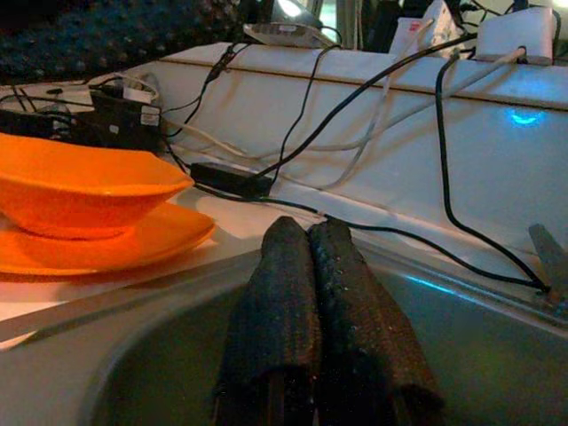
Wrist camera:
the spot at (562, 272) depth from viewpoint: 33 centimeters
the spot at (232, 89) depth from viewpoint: 62 centimeters
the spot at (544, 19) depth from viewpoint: 36 centimeters
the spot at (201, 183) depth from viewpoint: 60 centimeters
